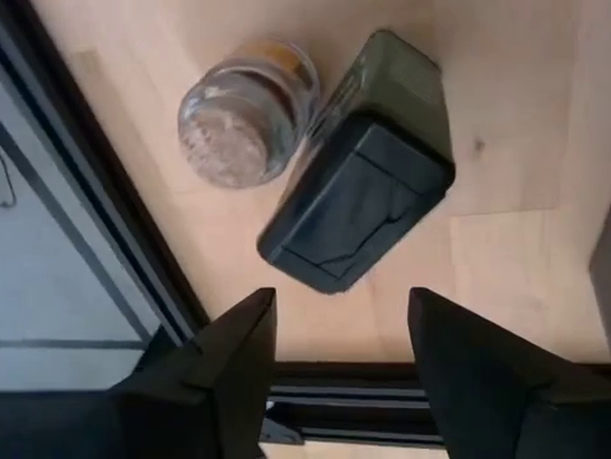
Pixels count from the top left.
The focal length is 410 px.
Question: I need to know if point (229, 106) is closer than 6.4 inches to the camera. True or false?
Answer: true

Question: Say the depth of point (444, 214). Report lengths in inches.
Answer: 7.7

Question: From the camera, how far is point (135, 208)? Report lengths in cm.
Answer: 23.0

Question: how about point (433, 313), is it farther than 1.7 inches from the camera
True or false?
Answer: true

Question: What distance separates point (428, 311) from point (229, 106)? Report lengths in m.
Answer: 0.081

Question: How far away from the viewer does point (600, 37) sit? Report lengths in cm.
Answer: 13.9

